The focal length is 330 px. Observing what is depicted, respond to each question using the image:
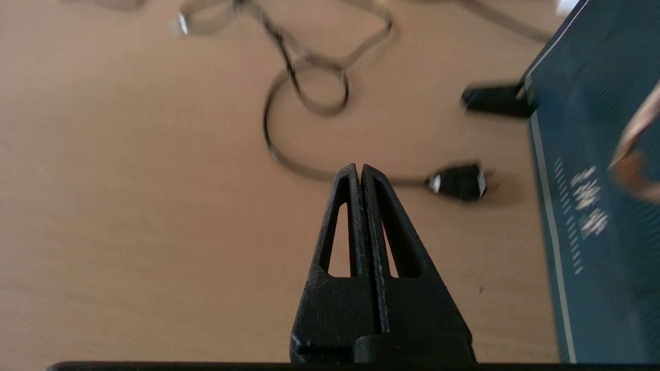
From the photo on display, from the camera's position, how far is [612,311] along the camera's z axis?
193mm

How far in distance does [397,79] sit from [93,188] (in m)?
0.284

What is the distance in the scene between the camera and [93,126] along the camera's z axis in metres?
0.289

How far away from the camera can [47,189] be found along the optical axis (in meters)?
0.261

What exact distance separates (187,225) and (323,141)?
0.424 ft

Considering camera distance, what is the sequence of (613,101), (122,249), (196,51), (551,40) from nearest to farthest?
(613,101)
(122,249)
(551,40)
(196,51)

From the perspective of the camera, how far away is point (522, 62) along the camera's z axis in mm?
342

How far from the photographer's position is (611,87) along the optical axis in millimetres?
219

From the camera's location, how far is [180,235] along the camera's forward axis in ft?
0.820

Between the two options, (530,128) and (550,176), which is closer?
(550,176)

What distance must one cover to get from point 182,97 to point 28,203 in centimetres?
14.6

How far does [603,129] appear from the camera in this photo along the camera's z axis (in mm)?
221

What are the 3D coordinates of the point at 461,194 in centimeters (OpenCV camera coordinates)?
(10.4, 0.5, 26.3)

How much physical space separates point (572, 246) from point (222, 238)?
0.252 m

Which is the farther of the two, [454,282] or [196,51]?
[196,51]

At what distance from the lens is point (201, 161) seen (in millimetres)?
278

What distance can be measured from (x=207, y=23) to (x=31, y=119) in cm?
18.4

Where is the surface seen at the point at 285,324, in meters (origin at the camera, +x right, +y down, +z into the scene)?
(-0.030, 0.093, 0.225)

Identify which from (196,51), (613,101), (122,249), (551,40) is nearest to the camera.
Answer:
(613,101)

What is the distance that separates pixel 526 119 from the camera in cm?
31.2

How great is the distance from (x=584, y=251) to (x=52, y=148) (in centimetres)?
41.5

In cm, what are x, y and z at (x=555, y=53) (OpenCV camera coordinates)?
(19.3, -11.5, 28.1)

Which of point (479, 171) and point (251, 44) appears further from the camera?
point (251, 44)
